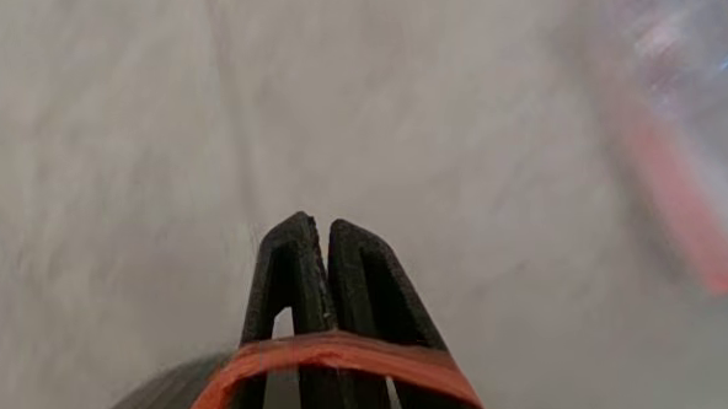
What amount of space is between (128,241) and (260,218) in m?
0.07

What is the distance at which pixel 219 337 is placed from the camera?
14.60 inches

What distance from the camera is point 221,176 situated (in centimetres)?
37.2

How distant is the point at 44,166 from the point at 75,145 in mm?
20

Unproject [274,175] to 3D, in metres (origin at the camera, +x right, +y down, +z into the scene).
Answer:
(-0.042, -0.013, 0.369)

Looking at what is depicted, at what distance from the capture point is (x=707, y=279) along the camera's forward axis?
0.991ft

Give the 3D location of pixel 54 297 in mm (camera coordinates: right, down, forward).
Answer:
(-156, 47, 379)

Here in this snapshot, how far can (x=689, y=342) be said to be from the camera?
350 millimetres

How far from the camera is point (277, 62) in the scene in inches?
14.67

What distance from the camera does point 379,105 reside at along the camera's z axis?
365 mm

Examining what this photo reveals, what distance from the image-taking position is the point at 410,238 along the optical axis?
36.1 cm

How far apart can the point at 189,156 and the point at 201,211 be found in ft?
0.09

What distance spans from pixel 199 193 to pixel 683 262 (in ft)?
0.70

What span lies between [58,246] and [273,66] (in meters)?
0.14

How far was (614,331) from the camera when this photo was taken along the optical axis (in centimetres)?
35.3

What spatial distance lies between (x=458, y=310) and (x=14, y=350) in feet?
0.73

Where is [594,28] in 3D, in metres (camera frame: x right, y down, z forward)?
(0.096, -0.073, 0.357)

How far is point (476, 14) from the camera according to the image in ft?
1.20
